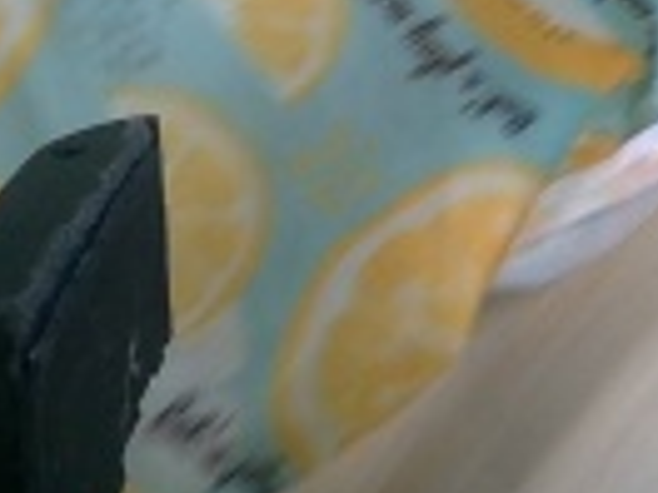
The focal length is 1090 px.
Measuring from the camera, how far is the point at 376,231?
0.160m

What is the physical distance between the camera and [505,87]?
165 millimetres

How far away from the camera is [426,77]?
165 millimetres

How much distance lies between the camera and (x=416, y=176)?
16.1 cm

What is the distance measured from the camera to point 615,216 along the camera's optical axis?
17.6 cm

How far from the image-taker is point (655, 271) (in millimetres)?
181

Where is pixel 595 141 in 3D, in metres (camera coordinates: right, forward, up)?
(0.042, 0.168, 0.017)

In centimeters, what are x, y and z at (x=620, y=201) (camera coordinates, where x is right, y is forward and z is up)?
(4.8, 17.6, 0.7)

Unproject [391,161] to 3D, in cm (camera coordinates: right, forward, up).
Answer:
(1.0, 16.2, 1.3)

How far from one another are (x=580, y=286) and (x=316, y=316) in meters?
0.049

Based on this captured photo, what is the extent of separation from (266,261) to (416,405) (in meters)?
0.036

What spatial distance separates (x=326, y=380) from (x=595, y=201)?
5.2cm

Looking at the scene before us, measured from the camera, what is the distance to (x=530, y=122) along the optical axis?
16.3 cm

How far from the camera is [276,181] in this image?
6.33 inches

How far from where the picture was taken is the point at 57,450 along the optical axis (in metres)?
0.075
